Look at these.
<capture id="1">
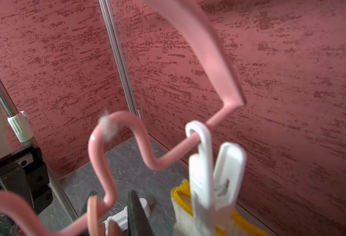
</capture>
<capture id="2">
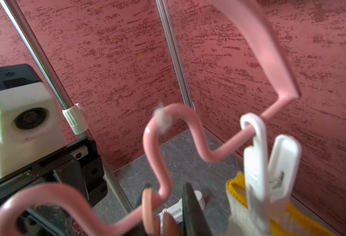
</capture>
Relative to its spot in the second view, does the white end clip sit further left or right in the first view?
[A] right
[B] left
B
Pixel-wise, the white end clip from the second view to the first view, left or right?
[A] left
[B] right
A
